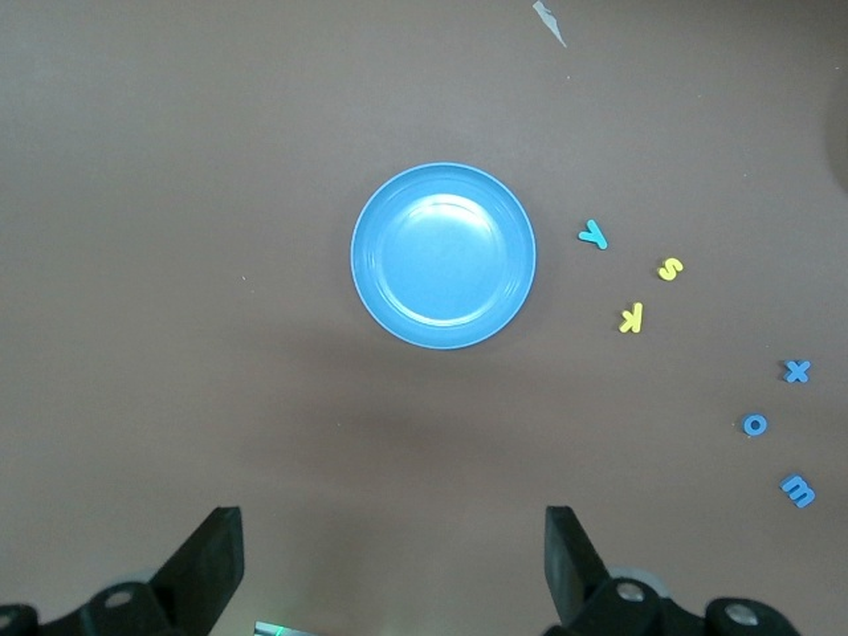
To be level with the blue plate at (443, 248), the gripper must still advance 410 millimetres.
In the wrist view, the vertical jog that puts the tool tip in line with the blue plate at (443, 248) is 109 millimetres up.
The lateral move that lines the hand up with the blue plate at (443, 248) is 26 millimetres to the right.
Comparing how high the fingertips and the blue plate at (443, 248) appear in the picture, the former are lower.
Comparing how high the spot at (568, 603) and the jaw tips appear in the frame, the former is lower.
